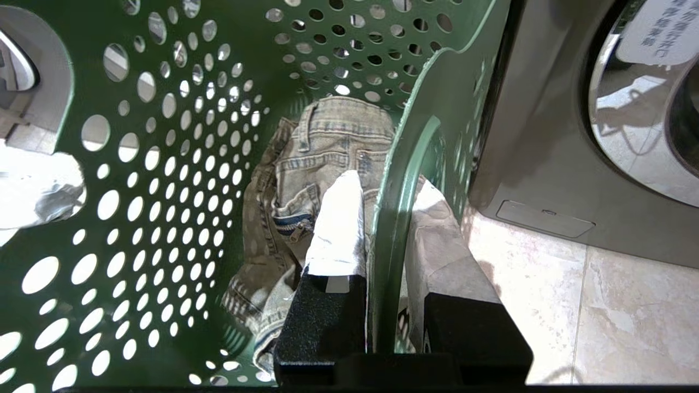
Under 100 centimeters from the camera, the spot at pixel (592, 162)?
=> Yes
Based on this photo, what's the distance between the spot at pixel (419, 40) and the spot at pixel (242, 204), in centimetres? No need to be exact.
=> 22 centimeters
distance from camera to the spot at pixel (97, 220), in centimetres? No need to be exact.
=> 19 centimeters
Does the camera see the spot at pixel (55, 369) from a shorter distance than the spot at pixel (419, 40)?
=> Yes
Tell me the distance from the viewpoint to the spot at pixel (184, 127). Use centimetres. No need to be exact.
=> 24 centimeters
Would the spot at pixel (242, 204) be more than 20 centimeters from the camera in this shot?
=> Yes
